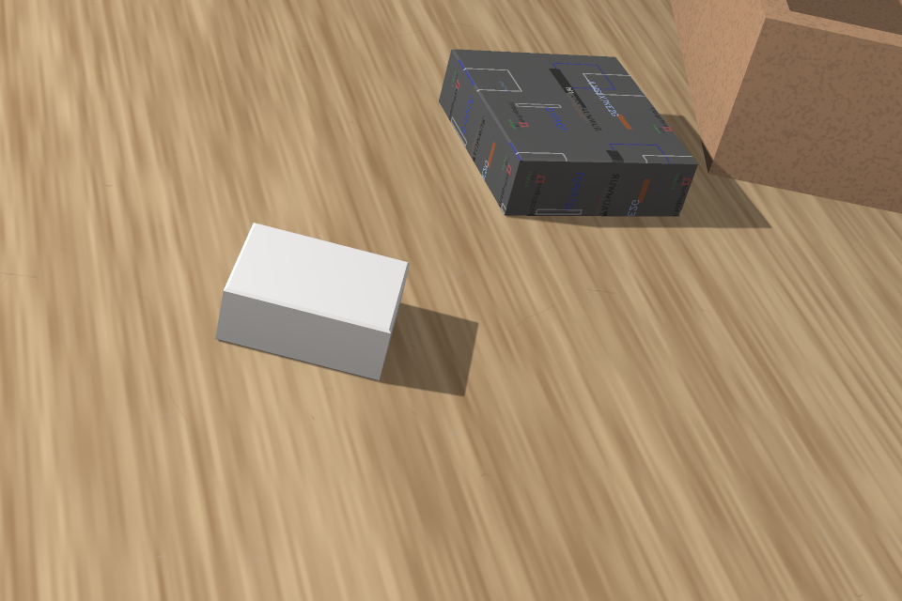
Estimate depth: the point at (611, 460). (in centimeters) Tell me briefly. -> The depth is 50.8 centimeters.
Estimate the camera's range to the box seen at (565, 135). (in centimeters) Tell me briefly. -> Close to 62.1 centimeters.
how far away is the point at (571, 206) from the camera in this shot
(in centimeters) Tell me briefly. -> Looks like 62.1 centimeters.
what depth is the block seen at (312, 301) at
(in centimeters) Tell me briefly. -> Close to 50.5 centimeters.
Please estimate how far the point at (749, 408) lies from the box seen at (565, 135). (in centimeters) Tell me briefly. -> Around 13.9 centimeters, point to point.
